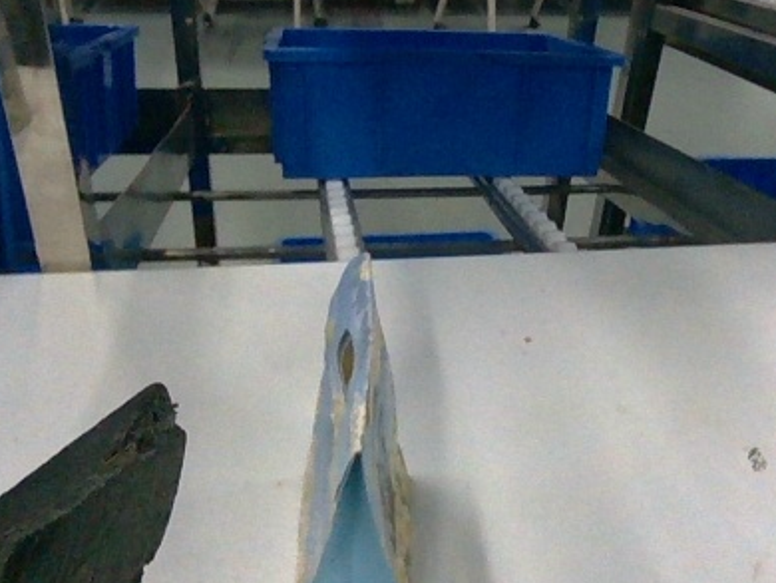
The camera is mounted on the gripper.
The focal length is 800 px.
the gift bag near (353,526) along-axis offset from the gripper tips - 0.13 metres
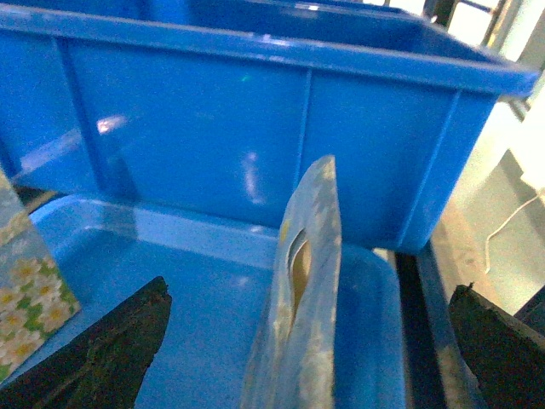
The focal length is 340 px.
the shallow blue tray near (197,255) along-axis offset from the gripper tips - 0.17 metres
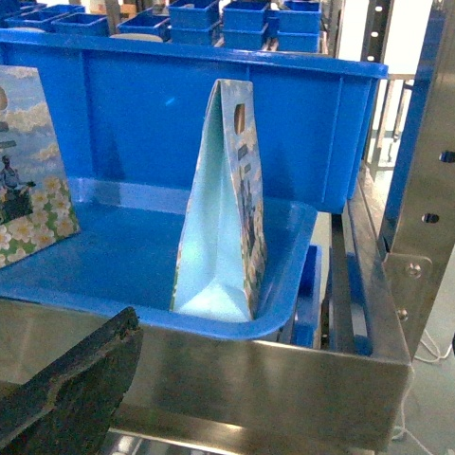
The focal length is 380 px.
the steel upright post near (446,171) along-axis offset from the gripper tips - 0.18 metres
